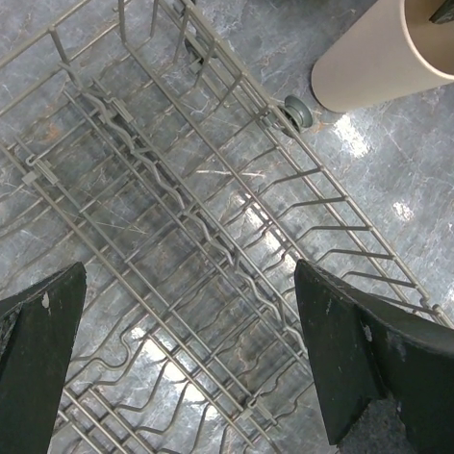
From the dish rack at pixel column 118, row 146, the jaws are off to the right as seen in the photo.
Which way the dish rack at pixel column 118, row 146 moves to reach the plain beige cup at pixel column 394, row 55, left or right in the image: right.
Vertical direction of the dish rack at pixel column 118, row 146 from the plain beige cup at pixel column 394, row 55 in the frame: down
